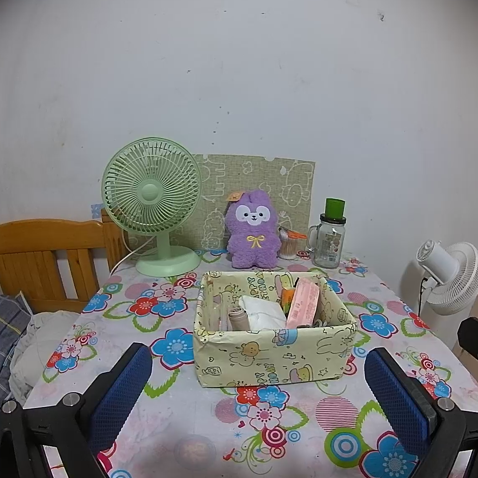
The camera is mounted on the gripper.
Question: The purple plush toy stays put while the box at (285, 356) is moved to it. Is that move closer to the camera or farther from the camera? Answer in JSON.
Answer: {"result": "farther"}

Question: Compared with 0.074 metres, is the purple plush toy narrower? Answer in JSON.
Answer: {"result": false}

Question: To get the purple plush toy onto the box at (285, 356), is the required image direction down or up? Answer in JSON.
Answer: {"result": "down"}

